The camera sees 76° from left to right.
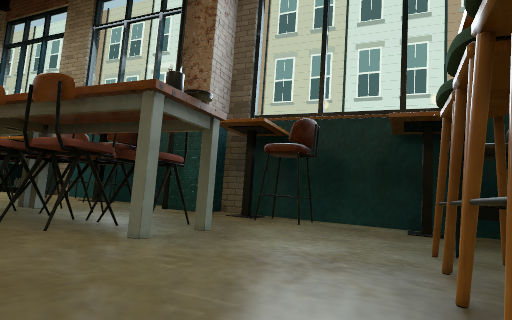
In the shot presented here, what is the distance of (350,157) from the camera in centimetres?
359.0

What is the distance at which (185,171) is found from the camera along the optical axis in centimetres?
388.8

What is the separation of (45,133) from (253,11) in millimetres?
2925

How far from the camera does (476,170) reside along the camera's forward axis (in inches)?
32.15

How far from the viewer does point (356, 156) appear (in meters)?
3.565

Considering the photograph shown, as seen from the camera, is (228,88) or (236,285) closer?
(236,285)

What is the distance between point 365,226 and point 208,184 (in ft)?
6.668

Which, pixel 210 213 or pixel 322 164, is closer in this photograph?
pixel 210 213

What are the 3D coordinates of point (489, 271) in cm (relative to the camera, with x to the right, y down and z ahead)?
(95.8, 45.7, 134.8)

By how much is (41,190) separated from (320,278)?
2.667m

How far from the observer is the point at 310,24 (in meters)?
11.850

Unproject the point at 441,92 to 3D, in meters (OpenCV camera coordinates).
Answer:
(0.822, -0.299, 1.456)

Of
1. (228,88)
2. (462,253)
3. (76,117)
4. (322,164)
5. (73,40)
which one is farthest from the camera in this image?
(73,40)

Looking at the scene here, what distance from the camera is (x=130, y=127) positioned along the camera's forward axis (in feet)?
7.895

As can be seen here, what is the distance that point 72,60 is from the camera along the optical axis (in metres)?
5.805

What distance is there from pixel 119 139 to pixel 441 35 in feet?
33.140

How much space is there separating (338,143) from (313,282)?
2.852 metres

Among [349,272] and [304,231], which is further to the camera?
[304,231]

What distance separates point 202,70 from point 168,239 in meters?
2.811

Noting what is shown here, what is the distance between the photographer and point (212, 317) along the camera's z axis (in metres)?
0.643

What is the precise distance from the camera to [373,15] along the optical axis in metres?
10.870

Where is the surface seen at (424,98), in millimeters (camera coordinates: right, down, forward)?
(5118, -1868, 9976)

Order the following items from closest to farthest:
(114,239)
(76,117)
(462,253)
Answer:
(462,253), (114,239), (76,117)
